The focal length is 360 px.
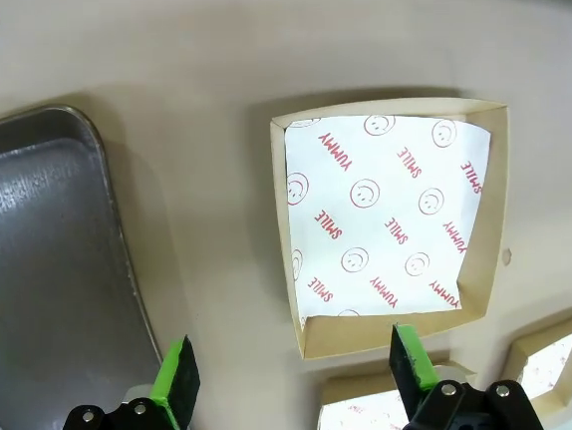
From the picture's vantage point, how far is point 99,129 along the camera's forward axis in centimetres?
17.8

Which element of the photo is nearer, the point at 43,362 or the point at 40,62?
the point at 40,62

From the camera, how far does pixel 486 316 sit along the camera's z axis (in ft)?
0.833

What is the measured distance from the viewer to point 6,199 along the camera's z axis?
0.182 metres

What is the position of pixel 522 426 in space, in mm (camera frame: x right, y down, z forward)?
(61, 54, 67)

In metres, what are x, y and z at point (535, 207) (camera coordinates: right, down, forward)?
(0.184, -0.007, 0.223)

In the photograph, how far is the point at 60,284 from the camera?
205 millimetres

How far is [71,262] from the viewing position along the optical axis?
0.659 ft

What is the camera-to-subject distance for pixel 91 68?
166 millimetres

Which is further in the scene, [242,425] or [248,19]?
[242,425]

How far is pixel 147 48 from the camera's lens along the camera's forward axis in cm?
16.7

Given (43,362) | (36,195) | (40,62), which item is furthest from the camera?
(43,362)

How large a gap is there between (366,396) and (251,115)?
206 mm

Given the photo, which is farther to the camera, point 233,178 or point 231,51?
point 233,178

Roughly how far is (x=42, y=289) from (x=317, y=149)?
0.204m

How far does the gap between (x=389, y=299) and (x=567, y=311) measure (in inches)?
8.45

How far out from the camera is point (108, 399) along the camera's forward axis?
0.245m

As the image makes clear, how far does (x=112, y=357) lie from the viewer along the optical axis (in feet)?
0.751

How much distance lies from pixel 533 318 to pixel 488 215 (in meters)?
0.147

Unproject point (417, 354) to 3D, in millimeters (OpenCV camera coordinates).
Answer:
(44, 47, 110)

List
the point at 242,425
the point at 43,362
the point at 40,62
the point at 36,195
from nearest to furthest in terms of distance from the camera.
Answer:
the point at 40,62
the point at 36,195
the point at 43,362
the point at 242,425

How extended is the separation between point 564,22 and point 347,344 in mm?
278

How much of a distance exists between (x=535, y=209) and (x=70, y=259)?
1.065ft
